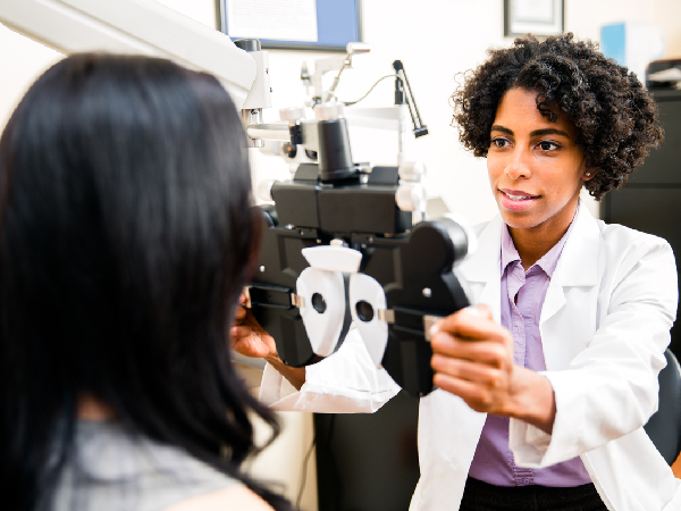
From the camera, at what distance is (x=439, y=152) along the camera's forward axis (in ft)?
7.16

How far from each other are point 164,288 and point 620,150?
3.53 ft

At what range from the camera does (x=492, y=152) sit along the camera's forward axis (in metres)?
1.24

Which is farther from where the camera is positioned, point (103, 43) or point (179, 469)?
point (103, 43)

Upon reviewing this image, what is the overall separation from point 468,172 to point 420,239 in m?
1.81

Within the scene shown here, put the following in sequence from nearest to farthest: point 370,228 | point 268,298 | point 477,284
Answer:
point 370,228 → point 268,298 → point 477,284

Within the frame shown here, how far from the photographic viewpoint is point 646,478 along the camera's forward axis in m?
1.11

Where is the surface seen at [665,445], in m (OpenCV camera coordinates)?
(0.63, 0.37, 1.21)

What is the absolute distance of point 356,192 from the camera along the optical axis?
63 centimetres

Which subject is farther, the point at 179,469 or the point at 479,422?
the point at 479,422

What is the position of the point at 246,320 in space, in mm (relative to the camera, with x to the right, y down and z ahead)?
(-140, 97, 915)

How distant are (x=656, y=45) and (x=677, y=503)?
2.38m

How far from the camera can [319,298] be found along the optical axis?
69 centimetres

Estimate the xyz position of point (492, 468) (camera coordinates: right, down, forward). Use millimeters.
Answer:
(284, 399, 1165)

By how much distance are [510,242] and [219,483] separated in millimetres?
910

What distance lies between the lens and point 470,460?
3.70 feet

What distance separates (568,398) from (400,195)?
348 mm

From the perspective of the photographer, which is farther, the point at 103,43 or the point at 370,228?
the point at 103,43

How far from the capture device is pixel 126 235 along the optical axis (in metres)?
0.47

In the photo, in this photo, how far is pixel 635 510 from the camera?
1.07 m

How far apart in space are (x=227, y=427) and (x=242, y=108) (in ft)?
1.53

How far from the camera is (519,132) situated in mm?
1180

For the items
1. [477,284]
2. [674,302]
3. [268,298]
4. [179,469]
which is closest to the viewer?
[179,469]
